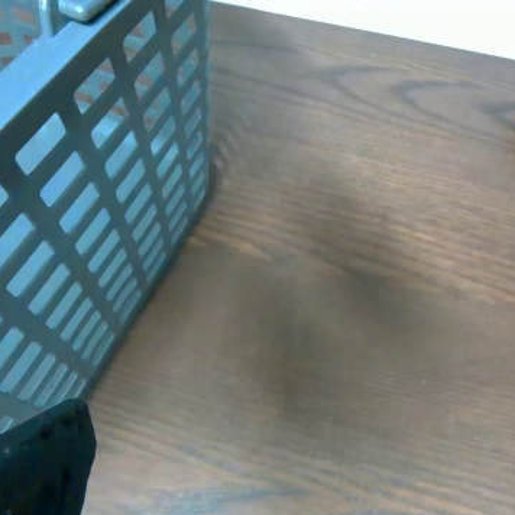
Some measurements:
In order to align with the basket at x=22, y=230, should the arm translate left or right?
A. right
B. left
B
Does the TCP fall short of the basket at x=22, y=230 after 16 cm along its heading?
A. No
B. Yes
A
